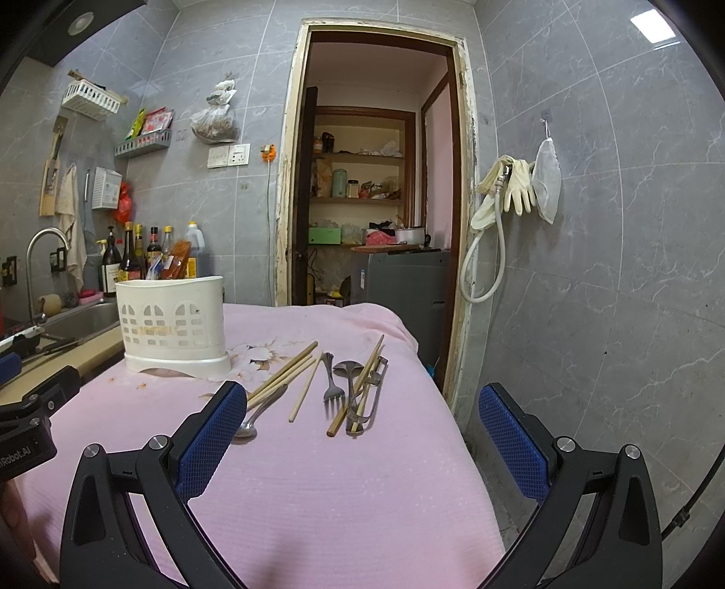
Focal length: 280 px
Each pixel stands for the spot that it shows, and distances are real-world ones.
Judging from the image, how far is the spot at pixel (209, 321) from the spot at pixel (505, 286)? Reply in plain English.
The estimated distance from the spot at pixel (505, 286) to the spot at pixel (209, 321) is 98.7 centimeters.
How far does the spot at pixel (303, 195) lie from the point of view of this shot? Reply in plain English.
In this image, the depth of the spot at pixel (303, 195) is roughly 169.0 centimeters.
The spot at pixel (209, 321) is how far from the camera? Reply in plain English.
The spot at pixel (209, 321) sits 32.5 centimeters from the camera.
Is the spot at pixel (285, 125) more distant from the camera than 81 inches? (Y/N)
N
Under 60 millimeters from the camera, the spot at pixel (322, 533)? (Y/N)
N
